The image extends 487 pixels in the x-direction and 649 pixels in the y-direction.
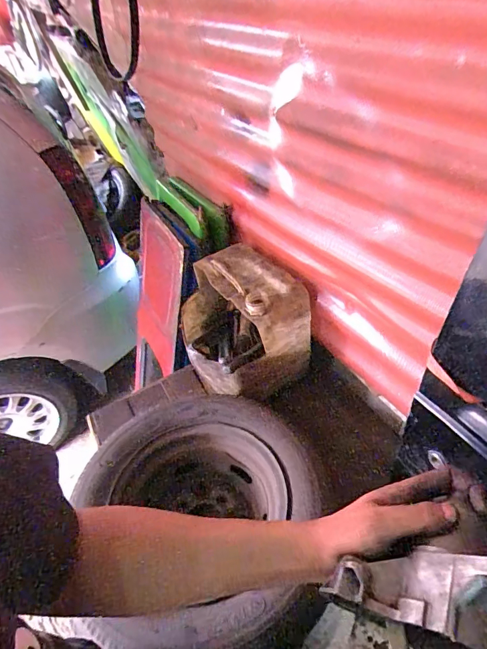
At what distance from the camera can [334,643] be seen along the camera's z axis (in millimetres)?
678

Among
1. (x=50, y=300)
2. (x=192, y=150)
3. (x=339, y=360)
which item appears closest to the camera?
(x=339, y=360)

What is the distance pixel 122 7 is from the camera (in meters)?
1.058

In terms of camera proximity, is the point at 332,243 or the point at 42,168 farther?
the point at 42,168

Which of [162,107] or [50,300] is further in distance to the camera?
[50,300]

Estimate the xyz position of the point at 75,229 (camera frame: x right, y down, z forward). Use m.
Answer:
(-0.607, -0.342, 1.490)

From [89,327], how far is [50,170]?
58.2 cm

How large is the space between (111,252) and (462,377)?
1.267 m

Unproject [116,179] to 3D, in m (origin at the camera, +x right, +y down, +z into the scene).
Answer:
(-0.768, -0.873, 2.489)

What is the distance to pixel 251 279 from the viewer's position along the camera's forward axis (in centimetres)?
98.8

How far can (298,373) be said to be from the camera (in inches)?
40.31

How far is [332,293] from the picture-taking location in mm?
892

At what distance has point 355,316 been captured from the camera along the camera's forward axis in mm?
870

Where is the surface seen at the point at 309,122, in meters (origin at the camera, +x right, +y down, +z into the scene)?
(0.109, -0.333, 0.680)

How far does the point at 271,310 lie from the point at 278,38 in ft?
1.581

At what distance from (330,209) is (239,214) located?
0.356 metres

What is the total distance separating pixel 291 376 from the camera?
40.50 inches

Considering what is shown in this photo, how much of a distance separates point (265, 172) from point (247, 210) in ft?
0.586

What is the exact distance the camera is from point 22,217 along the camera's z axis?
145.5 centimetres

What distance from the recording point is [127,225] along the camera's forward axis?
247.1 cm

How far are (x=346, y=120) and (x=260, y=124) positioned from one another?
0.215 meters

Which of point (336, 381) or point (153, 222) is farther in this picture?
point (153, 222)

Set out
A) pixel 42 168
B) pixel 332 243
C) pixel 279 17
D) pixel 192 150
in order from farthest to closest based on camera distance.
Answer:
pixel 42 168, pixel 192 150, pixel 332 243, pixel 279 17
